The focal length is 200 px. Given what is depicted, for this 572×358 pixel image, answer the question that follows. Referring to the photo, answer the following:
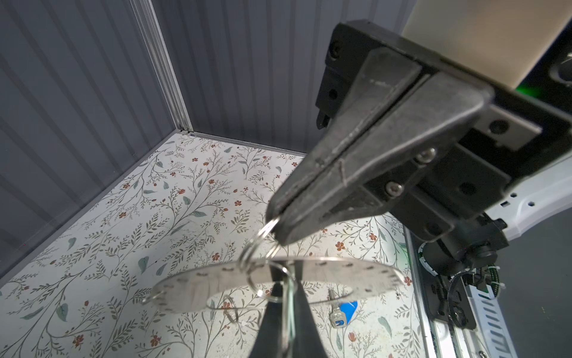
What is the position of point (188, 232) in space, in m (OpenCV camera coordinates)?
(-0.210, 0.106, 0.429)

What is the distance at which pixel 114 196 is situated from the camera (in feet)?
1.605

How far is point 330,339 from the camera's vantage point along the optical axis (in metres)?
0.309

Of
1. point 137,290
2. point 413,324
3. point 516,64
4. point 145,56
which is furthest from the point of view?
point 145,56

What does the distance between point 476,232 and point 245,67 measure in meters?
0.597

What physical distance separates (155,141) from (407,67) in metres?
0.751

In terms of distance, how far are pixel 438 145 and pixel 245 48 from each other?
0.573m

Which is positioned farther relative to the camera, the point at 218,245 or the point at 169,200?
the point at 169,200

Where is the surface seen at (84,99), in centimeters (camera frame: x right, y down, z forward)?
(-45.2, -16.7, 44.7)

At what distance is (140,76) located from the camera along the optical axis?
0.563 meters

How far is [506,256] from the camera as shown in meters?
0.408

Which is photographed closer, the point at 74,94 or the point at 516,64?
the point at 516,64

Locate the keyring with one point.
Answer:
(271, 284)

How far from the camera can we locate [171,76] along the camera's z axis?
0.632 m

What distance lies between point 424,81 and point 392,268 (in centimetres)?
7.5

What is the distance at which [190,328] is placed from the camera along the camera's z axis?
314 mm

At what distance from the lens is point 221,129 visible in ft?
2.386

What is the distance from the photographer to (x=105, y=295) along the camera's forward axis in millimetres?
343
